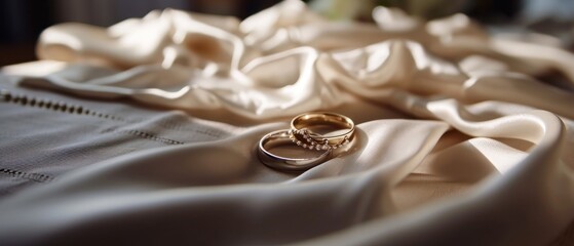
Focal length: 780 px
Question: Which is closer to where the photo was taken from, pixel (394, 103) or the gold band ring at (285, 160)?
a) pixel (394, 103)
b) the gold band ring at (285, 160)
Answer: b

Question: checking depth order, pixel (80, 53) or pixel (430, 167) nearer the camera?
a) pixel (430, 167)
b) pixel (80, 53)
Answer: a

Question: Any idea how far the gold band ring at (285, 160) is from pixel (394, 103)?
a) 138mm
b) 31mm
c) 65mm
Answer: c

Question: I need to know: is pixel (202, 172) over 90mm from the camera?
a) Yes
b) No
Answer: a

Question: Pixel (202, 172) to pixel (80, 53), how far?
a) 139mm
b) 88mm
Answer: a

